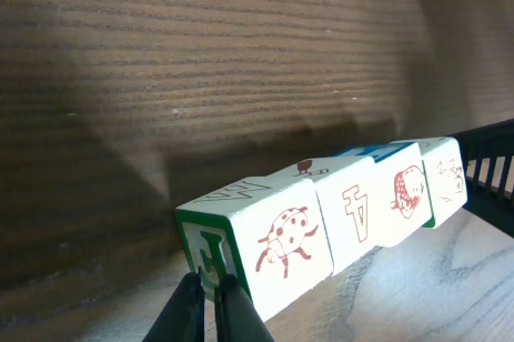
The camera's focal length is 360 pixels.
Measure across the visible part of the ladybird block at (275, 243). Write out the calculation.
Actual size ≈ 3.9 cm
Edges: (190, 266), (323, 231)
Size in the image = √((323 − 190)² + (266 − 231)²) = 138 px
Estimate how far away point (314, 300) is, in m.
0.142
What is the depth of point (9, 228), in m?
0.085
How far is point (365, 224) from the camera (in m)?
0.111
